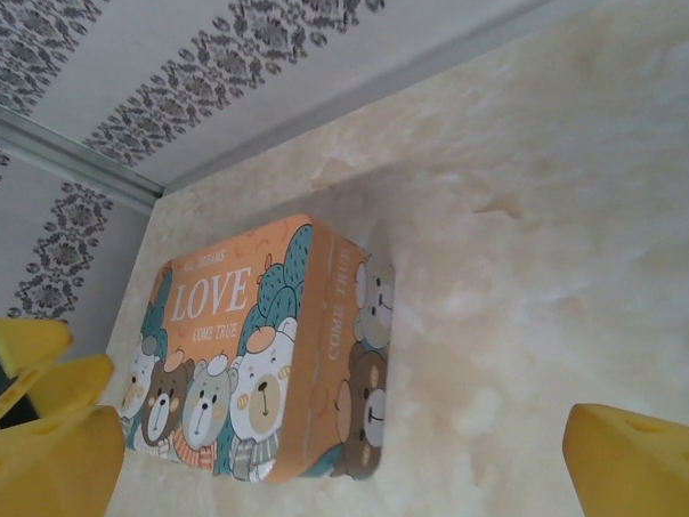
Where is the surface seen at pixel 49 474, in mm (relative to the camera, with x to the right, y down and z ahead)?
(-47, 35, 71)

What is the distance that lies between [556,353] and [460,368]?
4.6 cm

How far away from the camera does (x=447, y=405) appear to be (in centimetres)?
21.9

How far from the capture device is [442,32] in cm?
32.8

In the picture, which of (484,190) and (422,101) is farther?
(422,101)

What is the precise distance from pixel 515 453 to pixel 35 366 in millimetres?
232

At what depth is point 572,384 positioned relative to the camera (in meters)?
0.185

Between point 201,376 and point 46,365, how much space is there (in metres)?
0.079

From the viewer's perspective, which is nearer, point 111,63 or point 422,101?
point 422,101

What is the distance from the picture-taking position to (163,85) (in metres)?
0.452

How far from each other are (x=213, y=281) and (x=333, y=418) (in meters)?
0.113

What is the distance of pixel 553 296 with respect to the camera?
0.665 feet

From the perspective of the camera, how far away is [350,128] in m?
0.359

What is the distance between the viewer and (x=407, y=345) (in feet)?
0.815

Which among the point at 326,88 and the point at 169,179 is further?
the point at 169,179

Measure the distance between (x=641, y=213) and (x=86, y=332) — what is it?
2.134 ft

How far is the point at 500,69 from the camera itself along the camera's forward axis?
0.894ft

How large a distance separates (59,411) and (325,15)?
0.347 metres

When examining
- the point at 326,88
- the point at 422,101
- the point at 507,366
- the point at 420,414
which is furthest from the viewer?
the point at 326,88

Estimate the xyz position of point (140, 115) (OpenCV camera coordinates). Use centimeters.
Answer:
(-23.5, -16.4, 51.2)

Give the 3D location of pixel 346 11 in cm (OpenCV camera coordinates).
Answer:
(0.1, -18.3, 33.1)

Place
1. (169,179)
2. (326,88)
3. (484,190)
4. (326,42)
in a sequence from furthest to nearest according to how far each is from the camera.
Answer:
(169,179), (326,88), (326,42), (484,190)

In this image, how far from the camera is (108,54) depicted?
1.389ft
